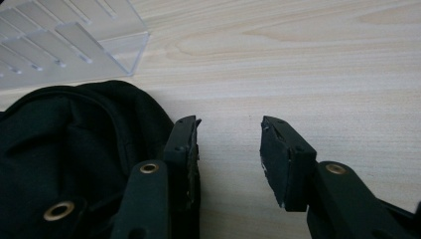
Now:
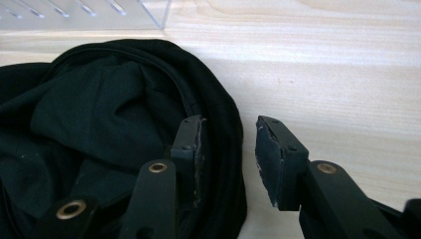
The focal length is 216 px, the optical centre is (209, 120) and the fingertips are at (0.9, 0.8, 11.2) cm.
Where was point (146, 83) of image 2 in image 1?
[72, 119]
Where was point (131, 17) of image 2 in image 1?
[100, 66]
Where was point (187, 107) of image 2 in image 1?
[120, 147]
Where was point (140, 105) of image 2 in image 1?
[52, 145]
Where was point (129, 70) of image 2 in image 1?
[54, 105]
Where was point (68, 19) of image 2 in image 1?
[41, 73]
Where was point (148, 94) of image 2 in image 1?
[69, 132]
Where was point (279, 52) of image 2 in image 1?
[249, 87]
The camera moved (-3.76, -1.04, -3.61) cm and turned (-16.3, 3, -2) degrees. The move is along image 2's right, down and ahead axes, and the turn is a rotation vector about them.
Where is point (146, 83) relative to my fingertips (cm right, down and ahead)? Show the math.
Same point in image 1: (72, 119)
Lens distortion: small
With the camera's turn undone = (72, 119) rotated by (16.3, -3, 2) degrees = (50, 49)
Parallax in x = 50 - 146 = -96 px
Pixels from centre = 50 - 209 = -159 px
Depth = (focal length × move right - pixels from centre × move ahead) / parallax = (216 × (-3.76) - (-159) × (-3.61)) / (-96) = (-812.16 - 573.99) / (-96) = -1386.15 / (-96) = 14.4 cm
Right of the camera = (x - centre x) × depth / focal length = (146 - 209) × 14.4 / 216 = -4.2 cm
Down from the camera = (y - centre y) × depth / focal length = (83 - 120) × 14.4 / 216 = -2.5 cm
From the fingertips = (right, down, depth) - fingertips = (-4.2, -2.5, 14.4) - (0.9, 0.8, 11.2) = (-5.1, -3.3, 3.2) cm
If I closed now, would that point be between the fingertips? no
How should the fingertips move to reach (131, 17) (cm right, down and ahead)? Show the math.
Same point in image 1: (100, 66)
Lens distortion: small
With the camera's turn undone = (100, 66) rotated by (16.3, -3, 2) degrees = (73, -14)
Parallax in x = 73 - 131 = -58 px
Pixels from centre = 73 - 209 = -136 px
Depth = (focal length × move right - pixels from centre × move ahead) / parallax = (216 × (-3.76) - (-136) × (-3.61)) / (-58) = (-812.16 - 490.96) / (-58) = -1303.12 / (-58) = 22.5 cm
Right of the camera = (x - centre x) × depth / focal length = (131 - 209) × 22.5 / 216 = -8.1 cm
Down from the camera = (y - centre y) × depth / focal length = (17 - 120) × 22.5 / 216 = -10.7 cm
From the fingertips = (right, down, depth) - fingertips = (-8.1, -10.7, 22.5) - (0.9, 0.8, 11.2) = (-9.0, -11.5, 11.3) cm
If I closed now, would that point be between the fingertips? no
